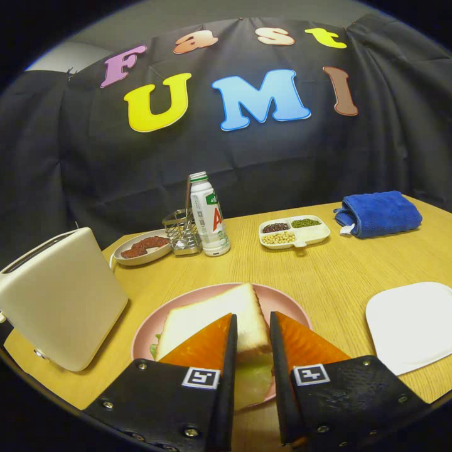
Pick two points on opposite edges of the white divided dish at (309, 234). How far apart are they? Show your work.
True size ≈ 16.5 cm
Edges: (258, 237), (328, 227)
Size in pixels = √((328 − 258)² + (237 − 227)²) = 71 px
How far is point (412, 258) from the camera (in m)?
0.295
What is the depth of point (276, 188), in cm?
74.8
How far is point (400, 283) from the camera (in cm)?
24.7
